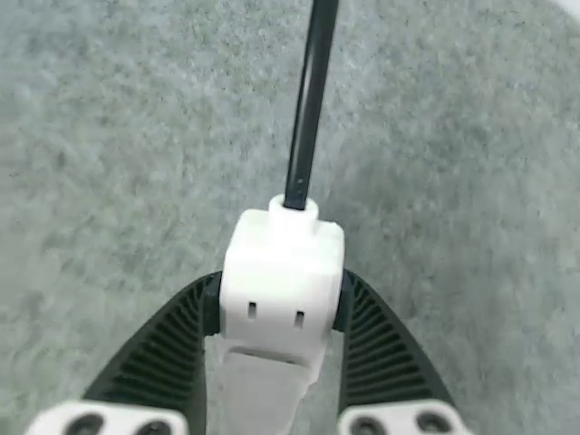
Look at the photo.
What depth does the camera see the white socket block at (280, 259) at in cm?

11.2

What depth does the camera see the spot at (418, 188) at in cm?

21.3

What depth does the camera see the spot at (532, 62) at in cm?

23.5

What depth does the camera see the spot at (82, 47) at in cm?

18.2

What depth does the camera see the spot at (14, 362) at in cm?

16.6

